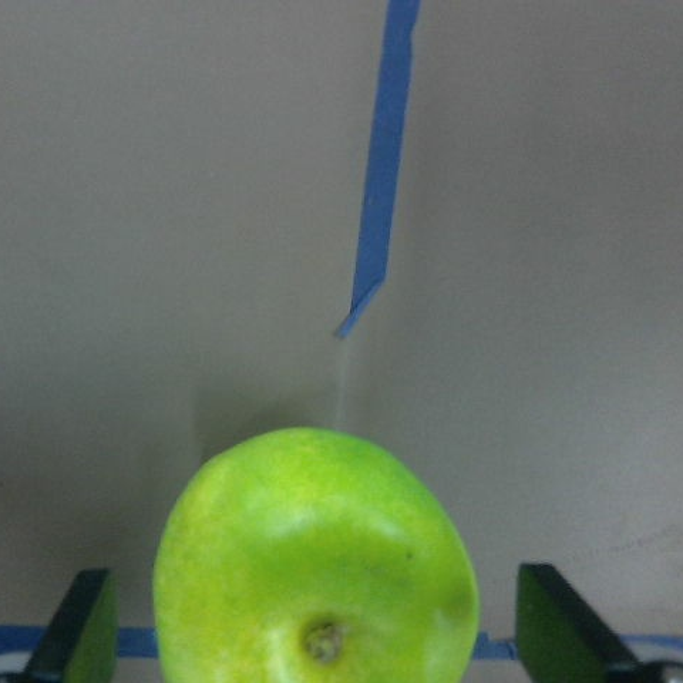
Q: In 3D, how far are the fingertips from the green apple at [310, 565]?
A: Close to 13 millimetres.
